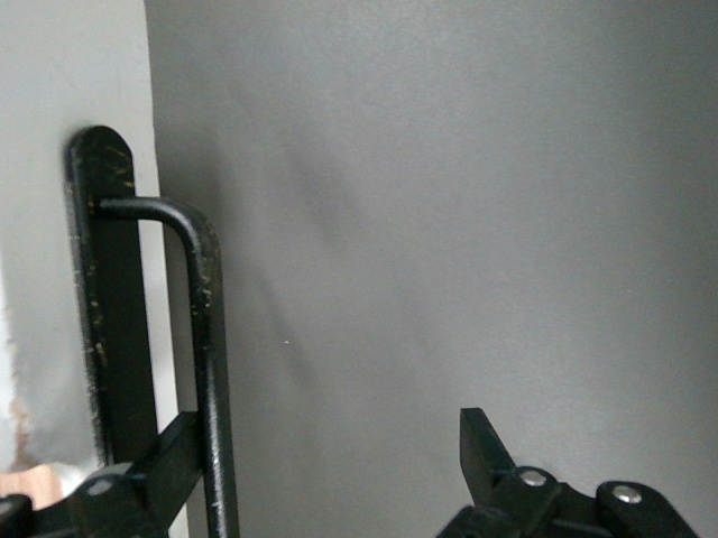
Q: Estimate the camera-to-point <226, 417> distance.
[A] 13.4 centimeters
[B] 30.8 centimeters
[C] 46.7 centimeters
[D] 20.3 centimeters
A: A
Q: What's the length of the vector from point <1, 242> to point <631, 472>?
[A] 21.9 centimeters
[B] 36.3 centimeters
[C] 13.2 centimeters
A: B
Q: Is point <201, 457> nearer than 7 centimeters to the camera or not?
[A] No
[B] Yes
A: A
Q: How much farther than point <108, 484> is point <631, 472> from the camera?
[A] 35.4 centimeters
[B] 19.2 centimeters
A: B
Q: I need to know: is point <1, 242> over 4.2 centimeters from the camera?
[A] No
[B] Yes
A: B
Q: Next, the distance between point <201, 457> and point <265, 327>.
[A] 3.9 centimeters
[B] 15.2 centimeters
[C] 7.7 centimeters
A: B
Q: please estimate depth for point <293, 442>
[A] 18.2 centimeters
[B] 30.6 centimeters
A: B
